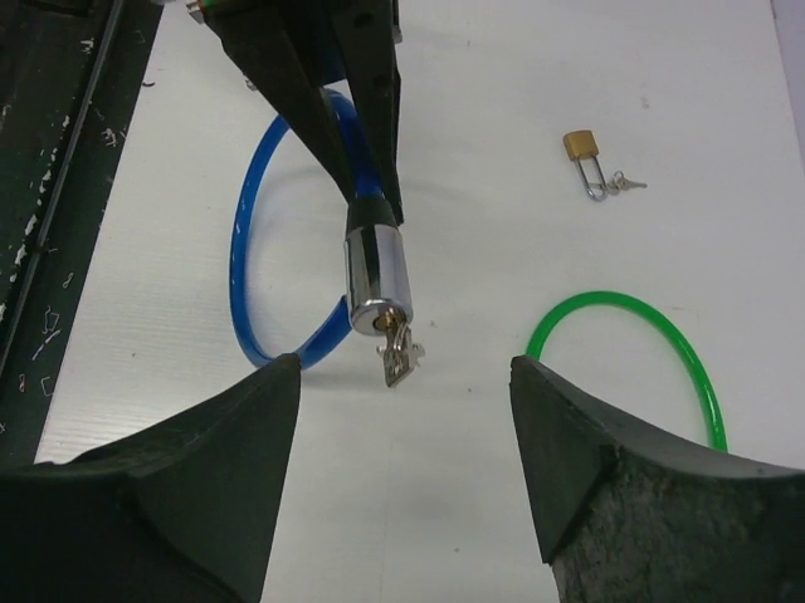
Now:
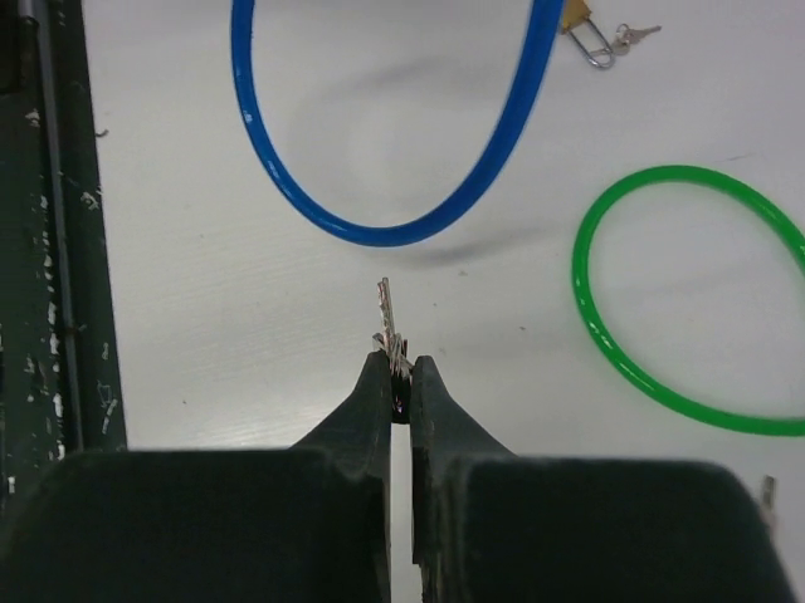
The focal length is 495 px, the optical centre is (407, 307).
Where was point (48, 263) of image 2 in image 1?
[47, 177]
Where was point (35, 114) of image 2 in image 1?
[90, 43]
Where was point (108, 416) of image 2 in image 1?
[45, 344]
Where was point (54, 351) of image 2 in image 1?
[18, 261]
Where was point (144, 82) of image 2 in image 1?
[205, 56]
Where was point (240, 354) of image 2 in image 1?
[206, 328]
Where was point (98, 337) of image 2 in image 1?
[66, 265]
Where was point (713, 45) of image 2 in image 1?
[681, 215]
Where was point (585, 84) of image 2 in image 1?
[578, 206]
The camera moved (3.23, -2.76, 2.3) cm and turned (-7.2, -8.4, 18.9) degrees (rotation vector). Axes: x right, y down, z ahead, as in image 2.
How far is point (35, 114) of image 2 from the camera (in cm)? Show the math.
In image 1: (90, 43)
Lens distortion: small
Corrected for the turn = (90, 43) rotated by (7.2, 8.4, -18.9) degrees = (94, 93)
Disparity in x = 94 - 35 = 59 px
Pixels from centre = 94 - 407 = -313 px
Depth = (focal length * move right - pixels from centre * move ahead) / disparity = (495 * 3.23 - (-313) * 2.3) / 59 = (1598.85 - (-719.9)) / 59 = 2318.75 / 59 = 39.3 cm
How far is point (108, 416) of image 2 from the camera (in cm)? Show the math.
In image 1: (45, 344)
Lens distortion: small
Corrected for the turn = (45, 344) rotated by (7.2, 8.4, -18.9) degrees = (167, 375)
Disparity in x = 167 - 108 = 59 px
Pixels from centre = 167 - 407 = -240 px
Depth = (focal length * move right - pixels from centre * move ahead) / disparity = (495 * 3.23 - (-240) * 2.3) / 59 = (1598.85 - (-552)) / 59 = 2150.85 / 59 = 36.5 cm
